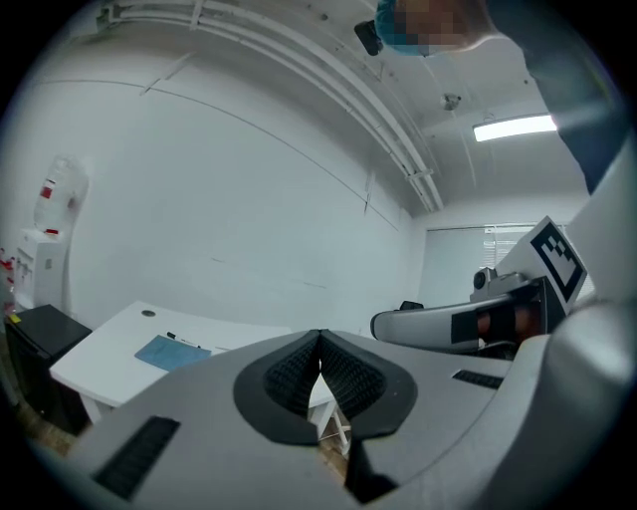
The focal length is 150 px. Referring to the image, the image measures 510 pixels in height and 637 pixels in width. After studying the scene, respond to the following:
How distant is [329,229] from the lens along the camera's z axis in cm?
137.9

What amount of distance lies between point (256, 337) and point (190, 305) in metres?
0.518

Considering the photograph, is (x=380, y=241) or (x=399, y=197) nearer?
(x=380, y=241)

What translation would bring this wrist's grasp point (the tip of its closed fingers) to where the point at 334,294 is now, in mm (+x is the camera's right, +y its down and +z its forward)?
(160, 326, 1316)

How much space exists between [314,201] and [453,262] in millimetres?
2159

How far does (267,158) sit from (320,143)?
630mm

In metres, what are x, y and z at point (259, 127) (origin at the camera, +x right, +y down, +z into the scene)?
(-0.476, -1.043, 0.967)

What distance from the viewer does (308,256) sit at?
125.3 cm

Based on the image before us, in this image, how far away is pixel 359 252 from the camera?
1619 mm

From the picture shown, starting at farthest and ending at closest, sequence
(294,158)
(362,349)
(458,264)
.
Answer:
(458,264)
(294,158)
(362,349)

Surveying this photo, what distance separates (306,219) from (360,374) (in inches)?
48.43

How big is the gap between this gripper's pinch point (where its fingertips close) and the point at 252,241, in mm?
1014

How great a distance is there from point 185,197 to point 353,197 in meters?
1.502

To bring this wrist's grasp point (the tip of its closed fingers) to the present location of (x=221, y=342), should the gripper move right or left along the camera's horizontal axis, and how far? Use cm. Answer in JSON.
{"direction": "left", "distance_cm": 41.2}

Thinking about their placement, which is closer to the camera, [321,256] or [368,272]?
[321,256]

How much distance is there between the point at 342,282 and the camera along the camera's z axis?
148.5 centimetres

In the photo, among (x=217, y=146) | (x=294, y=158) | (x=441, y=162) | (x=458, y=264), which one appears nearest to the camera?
(x=217, y=146)

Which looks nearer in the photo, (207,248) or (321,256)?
(207,248)

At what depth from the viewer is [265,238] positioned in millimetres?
1051

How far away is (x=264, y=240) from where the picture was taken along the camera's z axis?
1.047 m

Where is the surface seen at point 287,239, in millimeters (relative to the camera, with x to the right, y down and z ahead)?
(-236, -122, 1146)

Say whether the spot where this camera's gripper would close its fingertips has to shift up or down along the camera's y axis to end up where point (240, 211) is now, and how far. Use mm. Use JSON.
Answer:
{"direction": "up", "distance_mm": 354}

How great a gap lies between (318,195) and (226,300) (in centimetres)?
112.4

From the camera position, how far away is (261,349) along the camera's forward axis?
7.6 cm

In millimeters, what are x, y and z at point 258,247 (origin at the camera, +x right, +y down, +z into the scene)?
(-420, -56, 1024)

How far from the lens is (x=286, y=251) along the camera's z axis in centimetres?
114.5

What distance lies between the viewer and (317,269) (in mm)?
1309
